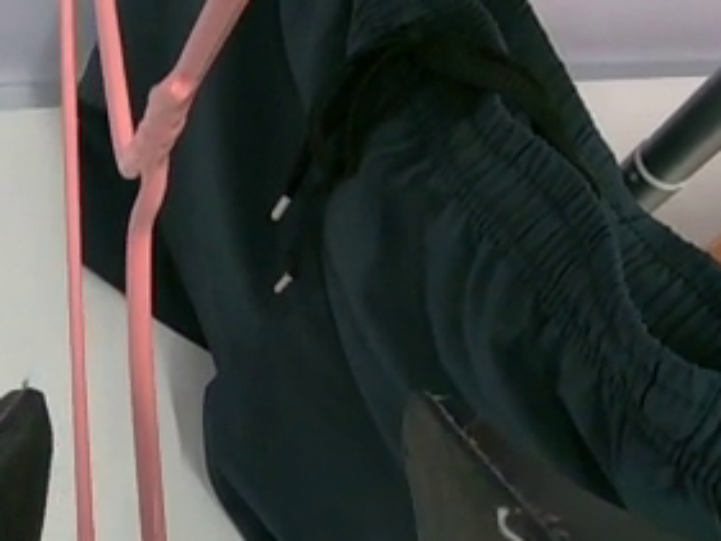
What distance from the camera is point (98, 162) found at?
1.966 ft

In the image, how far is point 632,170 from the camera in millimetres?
406

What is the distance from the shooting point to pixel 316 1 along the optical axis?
37.0 centimetres

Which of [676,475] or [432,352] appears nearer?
[676,475]

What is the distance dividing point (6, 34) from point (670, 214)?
47.5cm

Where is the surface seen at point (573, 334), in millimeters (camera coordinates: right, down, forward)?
(66, 20, 322)

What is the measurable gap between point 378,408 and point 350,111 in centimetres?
14.5

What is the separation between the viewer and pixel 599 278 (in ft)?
1.004

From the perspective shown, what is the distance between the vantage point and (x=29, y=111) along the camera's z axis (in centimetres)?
61.8

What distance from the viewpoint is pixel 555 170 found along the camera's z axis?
12.60 inches

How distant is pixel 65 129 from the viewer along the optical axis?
1.974 feet

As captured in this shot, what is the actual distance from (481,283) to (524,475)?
234 millimetres

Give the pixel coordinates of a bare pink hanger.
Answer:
[150,514]

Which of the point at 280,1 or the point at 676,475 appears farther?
the point at 280,1

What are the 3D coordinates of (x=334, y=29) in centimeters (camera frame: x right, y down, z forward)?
(-1.0, -8.7, 36.5)

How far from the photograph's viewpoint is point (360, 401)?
0.461 metres

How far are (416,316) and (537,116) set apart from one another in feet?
0.316

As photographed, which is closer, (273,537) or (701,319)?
(701,319)
